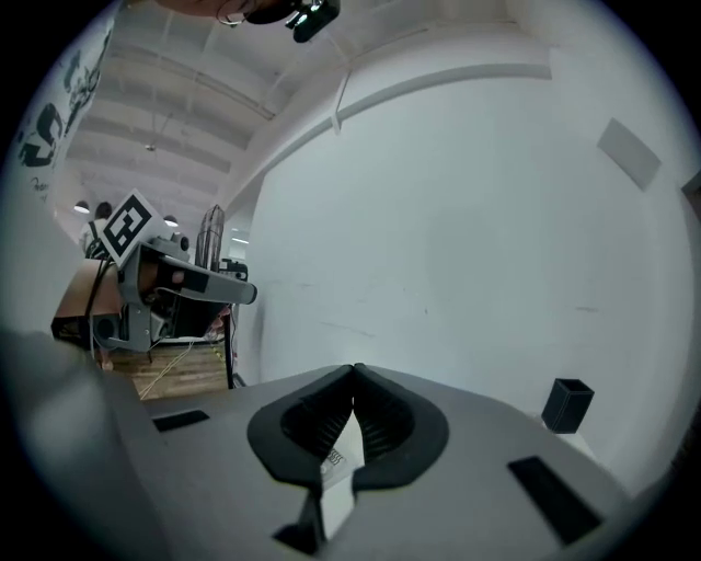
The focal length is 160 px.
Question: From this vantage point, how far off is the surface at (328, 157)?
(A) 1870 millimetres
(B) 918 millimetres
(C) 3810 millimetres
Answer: (B)

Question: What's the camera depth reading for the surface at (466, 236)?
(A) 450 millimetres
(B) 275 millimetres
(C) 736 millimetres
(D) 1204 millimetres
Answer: (A)

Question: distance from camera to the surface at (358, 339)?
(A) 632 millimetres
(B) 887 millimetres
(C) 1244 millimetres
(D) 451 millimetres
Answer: (A)

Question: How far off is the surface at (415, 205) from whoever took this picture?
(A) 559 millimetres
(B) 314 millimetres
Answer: (A)

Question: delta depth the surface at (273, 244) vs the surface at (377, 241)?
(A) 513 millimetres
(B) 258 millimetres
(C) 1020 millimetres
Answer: (A)

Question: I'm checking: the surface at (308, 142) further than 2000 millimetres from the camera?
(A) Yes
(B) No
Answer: (B)

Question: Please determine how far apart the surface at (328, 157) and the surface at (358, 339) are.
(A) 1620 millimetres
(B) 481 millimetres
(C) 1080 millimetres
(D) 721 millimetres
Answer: (C)

